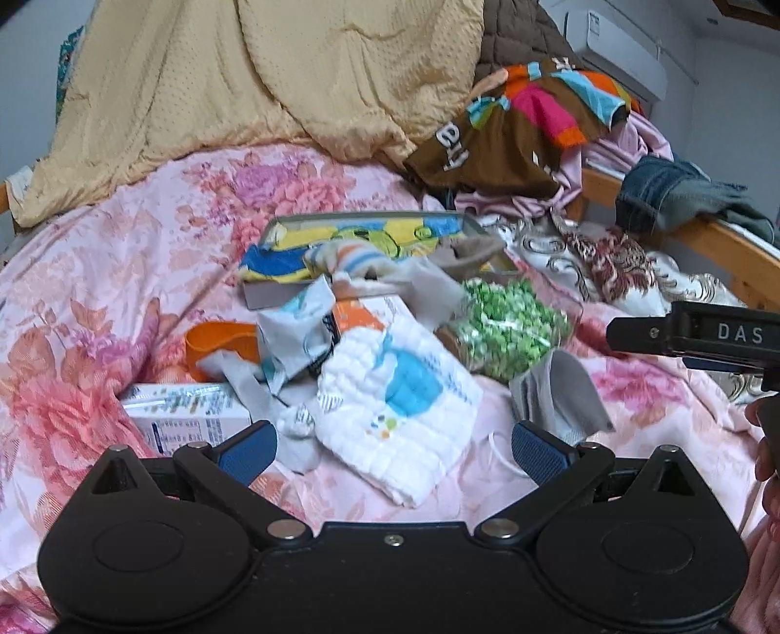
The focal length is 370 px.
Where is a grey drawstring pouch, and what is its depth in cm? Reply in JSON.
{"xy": [556, 395], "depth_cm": 25.2}
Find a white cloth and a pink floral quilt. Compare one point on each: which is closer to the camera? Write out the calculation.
White cloth: pixel (399, 419), depth: about 26.6 cm
Pink floral quilt: pixel (104, 293), depth: about 33.5 cm
Depths: 26.6 < 33.5
Closer to the camera: white cloth
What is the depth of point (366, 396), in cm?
26.5
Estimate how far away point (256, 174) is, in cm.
64.7
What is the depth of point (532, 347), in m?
0.342
